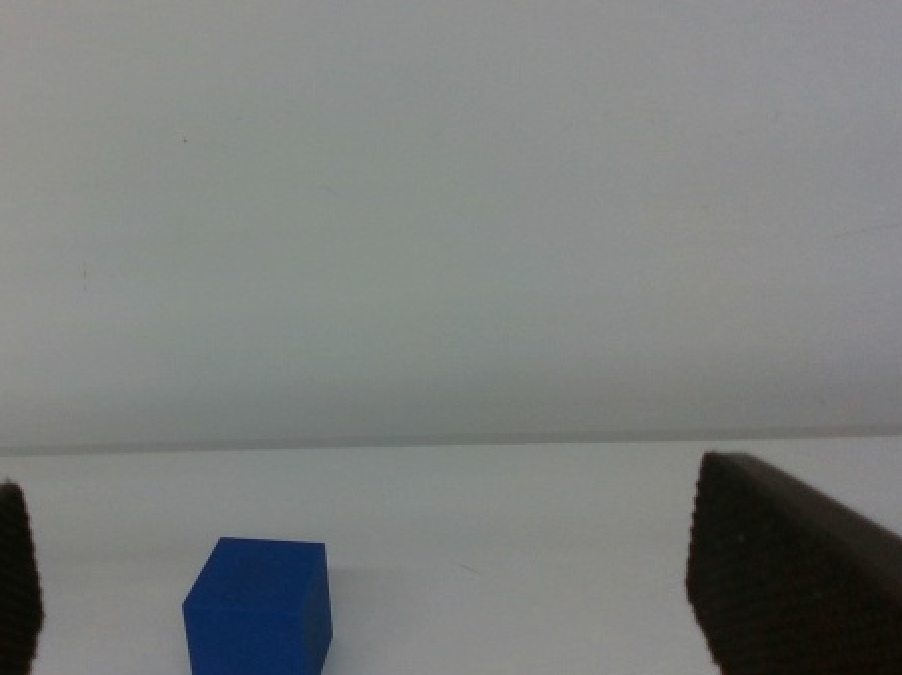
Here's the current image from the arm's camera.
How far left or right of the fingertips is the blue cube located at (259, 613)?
3.6 centimetres left to line up with the blue cube located at (259, 613).
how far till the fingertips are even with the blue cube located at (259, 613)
I'd say 20.8 centimetres.
